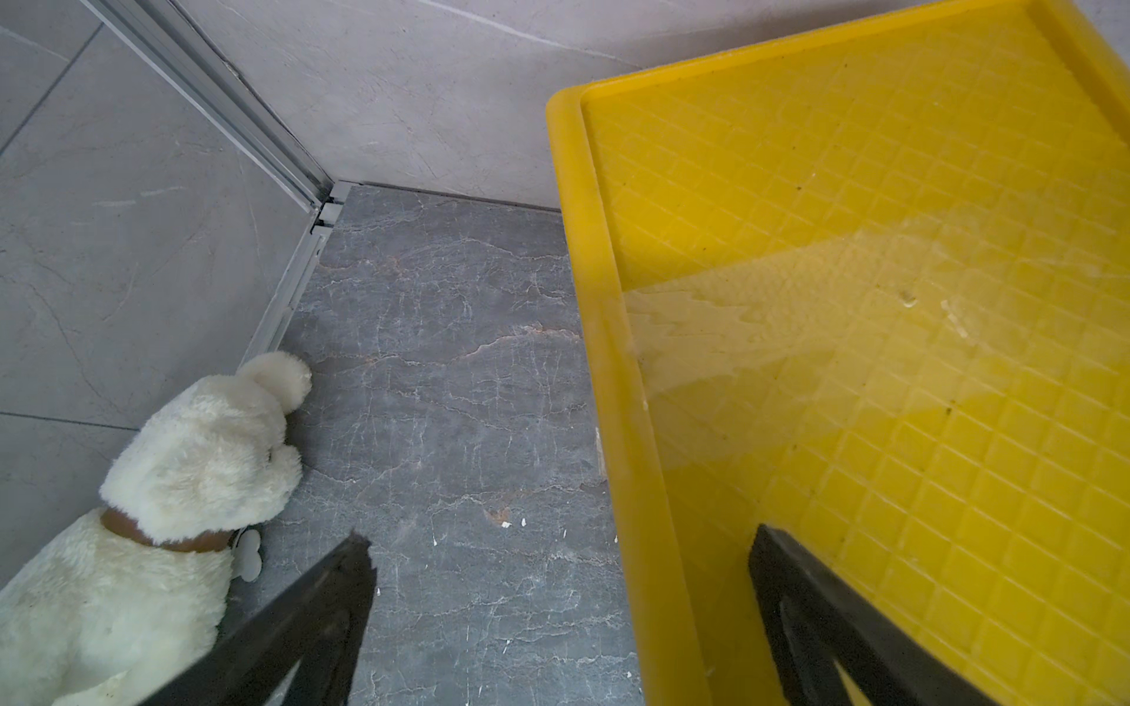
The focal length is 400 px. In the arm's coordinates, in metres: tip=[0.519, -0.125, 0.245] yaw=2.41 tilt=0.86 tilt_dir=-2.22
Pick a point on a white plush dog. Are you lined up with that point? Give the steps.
White plush dog: pixel (195, 464)
Going straight down, the gripper lands at: (591, 526)
Gap right in the image ≈ -0.247 m
Gap up in the image ≈ 0.036 m
Image right, in the arm's axes = (cos(yaw), sin(yaw)) = (cos(2.41), sin(2.41)) = (-0.744, 0.668)
Image up, in the arm's axes = (-sin(yaw), cos(yaw)) = (-0.668, -0.744)
Move = gap right × image right + gap up × image up = -0.247 × (-0.744, 0.668) + 0.036 × (-0.668, -0.744) = (0.160, -0.192) m
Target = tip + move = (0.519, -0.125) + (0.160, -0.192) = (0.679, -0.317) m
Length of the move = √(0.160² + (-0.192)²) = 0.250 m
Lined up (within 0.02 m)? 0.250 ≥ 0.02, so no
